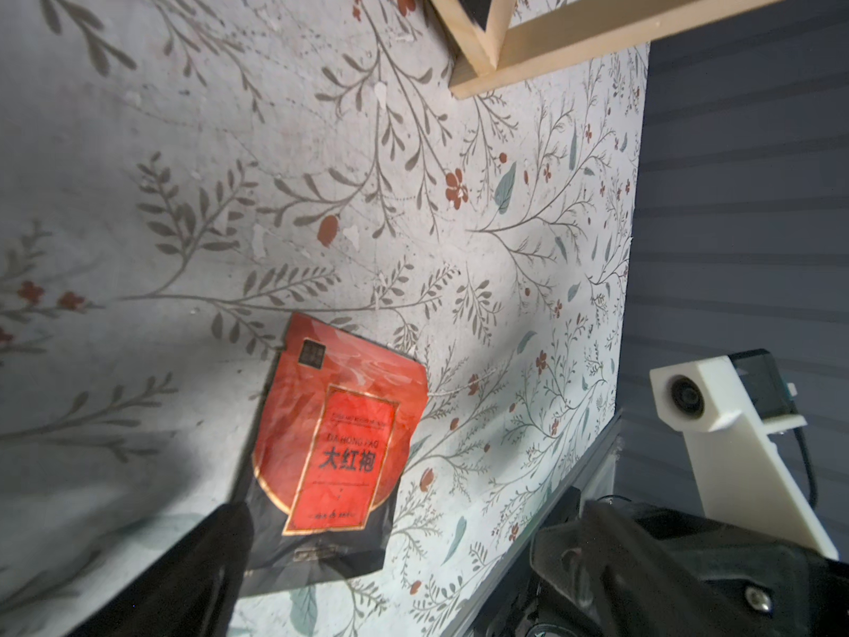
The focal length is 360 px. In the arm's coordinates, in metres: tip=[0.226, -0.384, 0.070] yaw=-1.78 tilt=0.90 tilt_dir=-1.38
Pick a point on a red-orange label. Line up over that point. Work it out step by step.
Red-orange label: pixel (339, 481)
Going straight down, the gripper lands at: (304, 453)
Offset right in the image ≈ 0.014 m
Offset up in the image ≈ -0.016 m
Image right, in the arm's axes = (cos(yaw), sin(yaw)) = (cos(-1.78), sin(-1.78)) = (-0.208, -0.978)
Image up, in the arm's axes = (-sin(yaw), cos(yaw)) = (0.978, -0.208)
Move = offset right × image right + offset up × image up = 0.014 × (-0.208, -0.978) + (-0.016) × (0.978, -0.208) = (-0.019, -0.010) m
Goal = tip + move = (0.226, -0.384) + (-0.019, -0.010) = (0.207, -0.394) m
Distance to move = √((-0.019)² + (-0.010)²) = 0.021 m
Lined up to begin with (within 0.02 m)? 0.021 ≥ 0.02, so no
